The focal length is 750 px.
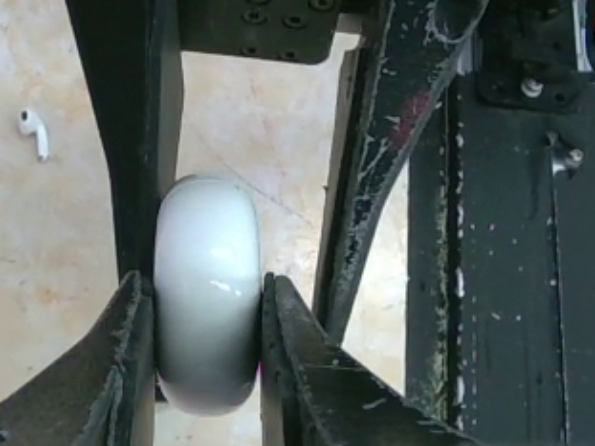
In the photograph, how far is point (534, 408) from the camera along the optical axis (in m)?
0.447

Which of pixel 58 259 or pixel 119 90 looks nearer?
pixel 119 90

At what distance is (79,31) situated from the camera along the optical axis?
0.131 meters

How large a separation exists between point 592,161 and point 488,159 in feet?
0.225

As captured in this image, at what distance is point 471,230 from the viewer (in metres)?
0.477

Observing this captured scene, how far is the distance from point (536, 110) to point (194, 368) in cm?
42.7

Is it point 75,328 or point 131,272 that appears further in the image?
point 75,328

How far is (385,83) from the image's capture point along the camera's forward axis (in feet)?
0.447

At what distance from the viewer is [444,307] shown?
46.0 centimetres

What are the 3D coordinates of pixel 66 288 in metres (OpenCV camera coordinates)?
(-0.131, 0.037, 0.411)

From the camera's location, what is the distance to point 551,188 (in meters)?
0.495

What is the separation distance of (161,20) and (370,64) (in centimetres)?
4.0

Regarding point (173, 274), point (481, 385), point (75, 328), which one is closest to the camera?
point (173, 274)

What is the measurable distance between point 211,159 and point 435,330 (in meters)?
0.167

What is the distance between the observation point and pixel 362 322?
1.458ft

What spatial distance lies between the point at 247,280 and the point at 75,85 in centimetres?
35.7

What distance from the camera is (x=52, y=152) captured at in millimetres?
435

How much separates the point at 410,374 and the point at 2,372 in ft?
0.750

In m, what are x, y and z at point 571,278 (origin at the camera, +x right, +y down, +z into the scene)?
(0.164, 0.033, 0.476)

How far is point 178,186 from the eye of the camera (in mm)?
145

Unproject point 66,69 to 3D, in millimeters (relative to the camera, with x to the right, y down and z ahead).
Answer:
(-146, -96, 454)

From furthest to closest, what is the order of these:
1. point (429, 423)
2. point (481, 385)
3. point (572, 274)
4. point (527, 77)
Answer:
point (527, 77)
point (572, 274)
point (481, 385)
point (429, 423)

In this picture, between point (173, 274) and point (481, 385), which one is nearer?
point (173, 274)
